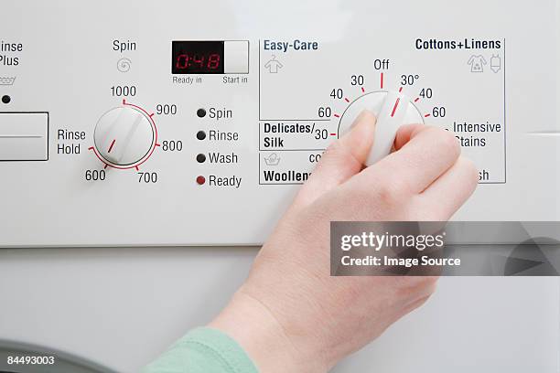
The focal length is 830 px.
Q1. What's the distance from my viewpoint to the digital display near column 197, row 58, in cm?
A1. 48.4 centimeters

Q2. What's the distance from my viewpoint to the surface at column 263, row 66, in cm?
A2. 48.1 centimeters

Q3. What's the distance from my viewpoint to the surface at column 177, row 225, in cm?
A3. 48.5 centimeters

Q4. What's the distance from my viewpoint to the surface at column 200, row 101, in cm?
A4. 48.2 centimeters

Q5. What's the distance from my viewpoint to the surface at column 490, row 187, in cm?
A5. 47.7 centimeters

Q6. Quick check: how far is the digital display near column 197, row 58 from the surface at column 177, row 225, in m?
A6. 0.099 meters

